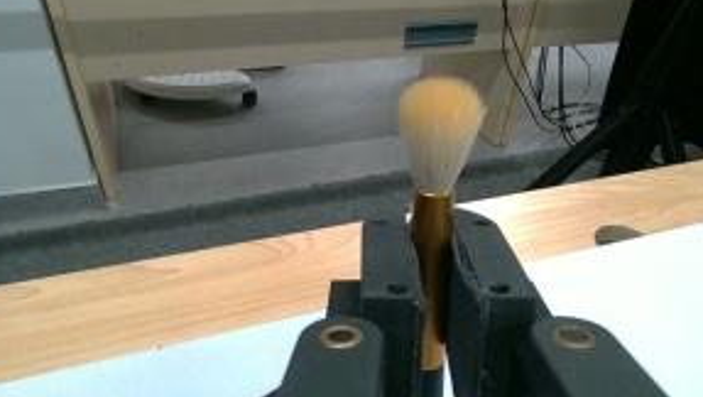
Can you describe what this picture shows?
A black robotic gripper holds a soft-bristled brush upright above a light wooden table with a white surface on it, with a desk and cables in the background.
Could you estimate how far the brush at (434, 234) is from the camera?
10cm.
From the camera, how far is the spot at (184, 185)?
146cm.
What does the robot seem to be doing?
Gripping a brush
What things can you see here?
Gripper, brush, wooden table, white surface, desk, cables, carpet
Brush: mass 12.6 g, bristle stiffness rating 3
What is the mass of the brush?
The brush has a mass of 12.6 g.
Depth estimate for the spot at (290, 143), please.
165cm.
